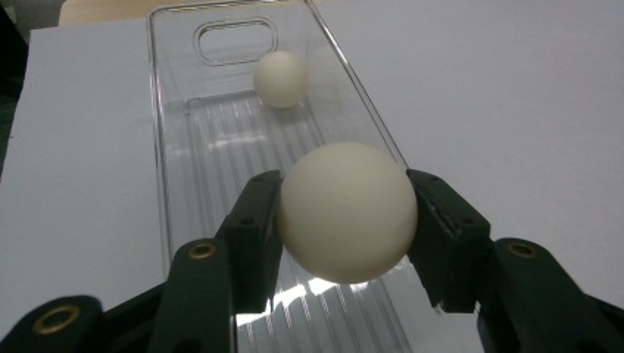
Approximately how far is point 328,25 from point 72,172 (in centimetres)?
24.7

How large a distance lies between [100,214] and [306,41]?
0.562 feet

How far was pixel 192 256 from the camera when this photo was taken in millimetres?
68

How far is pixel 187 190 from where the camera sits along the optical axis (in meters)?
0.201

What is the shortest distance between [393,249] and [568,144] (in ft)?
0.813

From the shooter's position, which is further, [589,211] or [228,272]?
[589,211]

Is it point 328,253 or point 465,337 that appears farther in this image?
point 465,337

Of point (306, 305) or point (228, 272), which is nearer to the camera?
point (228, 272)

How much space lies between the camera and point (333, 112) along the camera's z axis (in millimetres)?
246

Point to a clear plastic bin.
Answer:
[177,155]

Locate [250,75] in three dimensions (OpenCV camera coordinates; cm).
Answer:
(-4.6, -7.7, 24.3)

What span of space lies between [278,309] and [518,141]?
0.216 metres

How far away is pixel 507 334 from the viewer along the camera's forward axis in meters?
0.062

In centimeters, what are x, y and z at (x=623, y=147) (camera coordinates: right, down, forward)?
(24.5, -2.2, 24.8)

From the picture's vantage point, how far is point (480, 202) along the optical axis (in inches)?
8.31

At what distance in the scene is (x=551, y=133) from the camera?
0.826 ft

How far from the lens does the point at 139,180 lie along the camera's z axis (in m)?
0.206

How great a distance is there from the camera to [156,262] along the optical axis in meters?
0.179
